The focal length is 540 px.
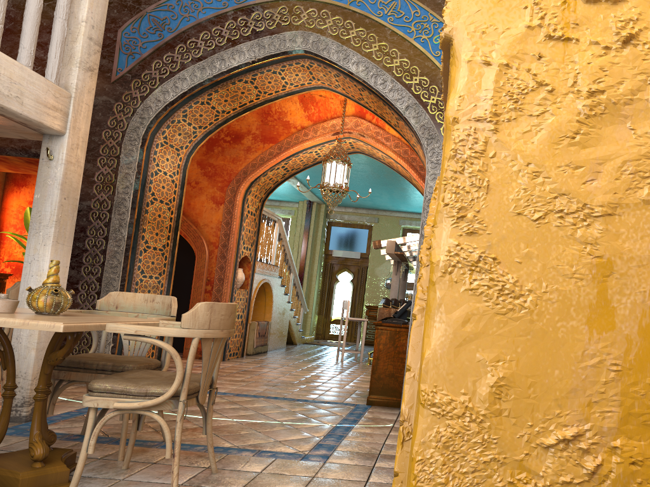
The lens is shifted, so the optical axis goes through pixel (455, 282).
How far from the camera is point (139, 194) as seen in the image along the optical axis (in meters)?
6.83

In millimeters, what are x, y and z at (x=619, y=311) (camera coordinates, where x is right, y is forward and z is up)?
(296, 969, -53)

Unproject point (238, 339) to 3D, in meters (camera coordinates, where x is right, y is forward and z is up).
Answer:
(-4.23, 10.61, -1.13)

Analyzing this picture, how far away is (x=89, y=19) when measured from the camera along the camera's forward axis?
189 inches

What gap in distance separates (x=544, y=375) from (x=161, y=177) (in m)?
7.72

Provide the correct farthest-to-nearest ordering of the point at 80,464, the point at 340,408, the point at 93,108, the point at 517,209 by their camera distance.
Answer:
the point at 93,108, the point at 340,408, the point at 80,464, the point at 517,209

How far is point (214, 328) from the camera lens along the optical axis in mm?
3252

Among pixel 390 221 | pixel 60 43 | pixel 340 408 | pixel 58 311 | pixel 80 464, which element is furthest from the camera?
pixel 390 221

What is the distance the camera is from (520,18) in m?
1.00

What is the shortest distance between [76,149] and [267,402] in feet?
10.7

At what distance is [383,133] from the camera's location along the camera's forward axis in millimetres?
10042

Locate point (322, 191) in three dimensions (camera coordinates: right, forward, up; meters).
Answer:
(-2.29, 9.21, 1.54)

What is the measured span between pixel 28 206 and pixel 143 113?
16.9 feet

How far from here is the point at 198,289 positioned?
988 cm

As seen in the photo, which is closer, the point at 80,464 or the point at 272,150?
the point at 80,464

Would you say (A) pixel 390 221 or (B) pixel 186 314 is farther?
(A) pixel 390 221

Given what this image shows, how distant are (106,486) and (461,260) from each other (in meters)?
3.38

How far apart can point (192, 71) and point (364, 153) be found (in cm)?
454

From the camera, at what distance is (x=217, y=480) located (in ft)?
11.7

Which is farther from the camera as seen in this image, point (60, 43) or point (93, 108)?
point (93, 108)

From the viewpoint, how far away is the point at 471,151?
38.6 inches

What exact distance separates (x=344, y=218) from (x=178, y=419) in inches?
595

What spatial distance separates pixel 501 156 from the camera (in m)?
0.98
